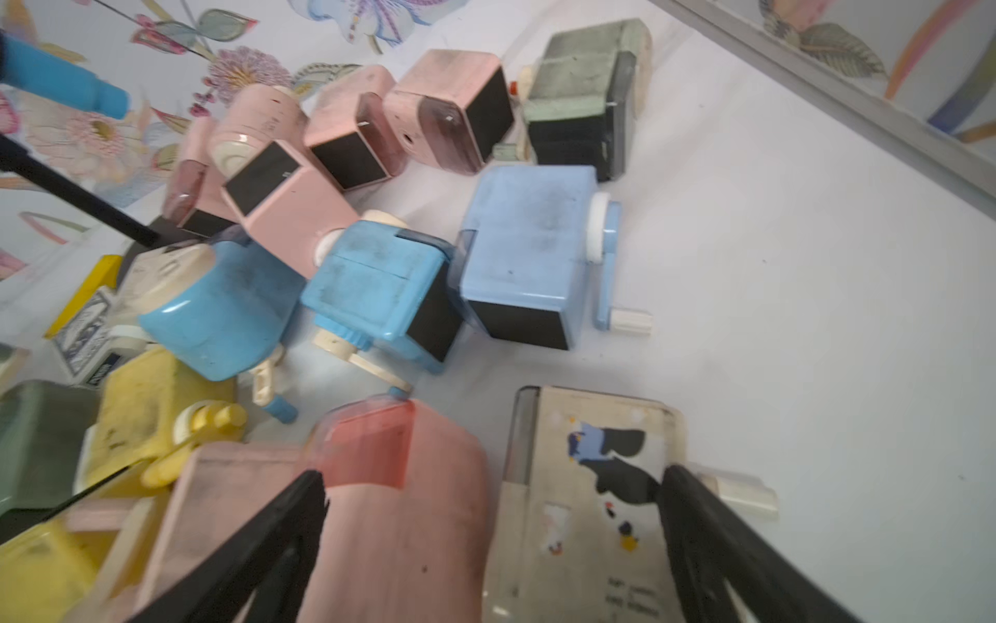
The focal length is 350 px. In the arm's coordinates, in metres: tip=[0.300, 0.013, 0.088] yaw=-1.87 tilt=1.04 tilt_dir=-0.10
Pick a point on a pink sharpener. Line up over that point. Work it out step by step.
Pink sharpener: at (400, 511)
Spot straight below the gripper: (518, 503)
Offset right in the image ≈ -0.034 m
Offset up in the image ≈ -0.003 m
Image right, in the arm's axes = (cos(yaw), sin(yaw)) = (cos(-1.87), sin(-1.87)) = (-0.295, -0.956)
Image up, in the arm's axes = (-sin(yaw), cos(yaw)) = (0.956, -0.295)
Move = offset right × image right + offset up × image up = -0.034 × (-0.295, -0.956) + (-0.003) × (0.956, -0.295) = (0.007, 0.033) m
New position = tip + move = (0.300, 0.013) + (0.007, 0.033) = (0.307, 0.046) m
Length of the move = √(0.007² + 0.033²) = 0.034 m
Lined up before moving (within 0.02 m)? 0.034 ≥ 0.02, so no
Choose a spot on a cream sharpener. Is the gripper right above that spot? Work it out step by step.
Cream sharpener: at (587, 485)
Spot straight below the gripper: (518, 503)
Offset right in the image ≈ 0.024 m
Offset up in the image ≈ 0.005 m
Image right, in the arm's axes = (cos(yaw), sin(yaw)) = (cos(-1.87), sin(-1.87)) = (-0.295, -0.956)
Image up, in the arm's axes = (-sin(yaw), cos(yaw)) = (0.956, -0.295)
Move = offset right × image right + offset up × image up = 0.024 × (-0.295, -0.956) + 0.005 × (0.956, -0.295) = (-0.002, -0.024) m
New position = tip + move = (0.300, 0.013) + (-0.002, -0.024) = (0.298, -0.011) m
Length of the move = √((-0.002)² + (-0.024)²) = 0.024 m
Lined up (within 0.02 m)? 0.024 ≥ 0.02, so no
